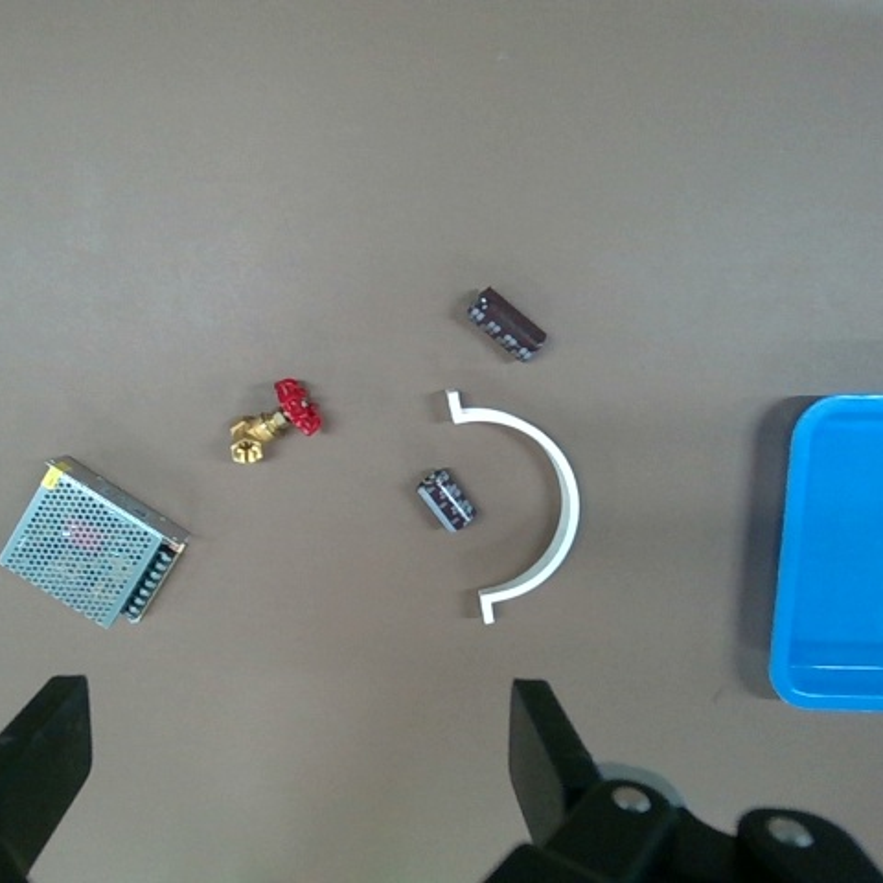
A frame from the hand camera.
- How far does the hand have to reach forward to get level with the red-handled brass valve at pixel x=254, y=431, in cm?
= 41.7
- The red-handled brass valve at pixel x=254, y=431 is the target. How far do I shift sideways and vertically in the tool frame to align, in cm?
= 6.3 left, then 4.0 up
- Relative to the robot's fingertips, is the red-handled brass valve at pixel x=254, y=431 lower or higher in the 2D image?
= higher
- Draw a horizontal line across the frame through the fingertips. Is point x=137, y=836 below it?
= yes
